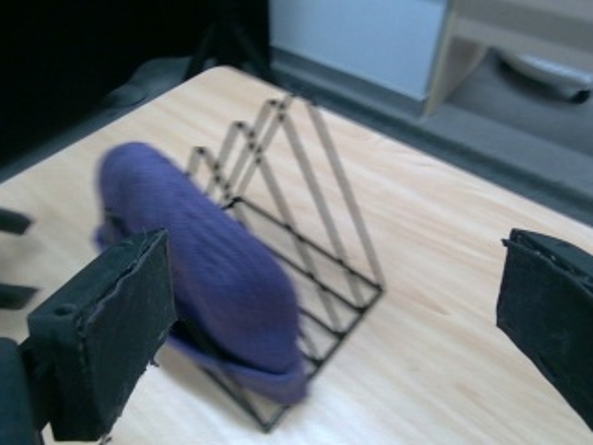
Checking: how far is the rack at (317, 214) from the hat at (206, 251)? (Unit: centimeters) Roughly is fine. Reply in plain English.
Estimated: 23 centimeters.

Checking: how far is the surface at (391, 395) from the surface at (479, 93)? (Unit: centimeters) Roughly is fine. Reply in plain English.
Estimated: 161 centimeters.

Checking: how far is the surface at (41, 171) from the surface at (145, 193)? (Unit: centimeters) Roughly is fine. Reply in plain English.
Estimated: 36 centimeters.

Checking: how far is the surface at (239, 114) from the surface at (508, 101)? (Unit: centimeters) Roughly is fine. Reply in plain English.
Estimated: 142 centimeters.

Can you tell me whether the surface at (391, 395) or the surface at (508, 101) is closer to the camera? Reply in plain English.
It's the surface at (391, 395).

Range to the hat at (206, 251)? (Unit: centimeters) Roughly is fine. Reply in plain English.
That's 22 centimeters.

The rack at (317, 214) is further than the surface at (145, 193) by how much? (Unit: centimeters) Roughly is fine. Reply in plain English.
The rack at (317, 214) is 22 centimeters farther back.

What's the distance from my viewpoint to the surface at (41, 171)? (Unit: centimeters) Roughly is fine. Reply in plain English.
The surface at (41, 171) sits about 50 centimeters away.

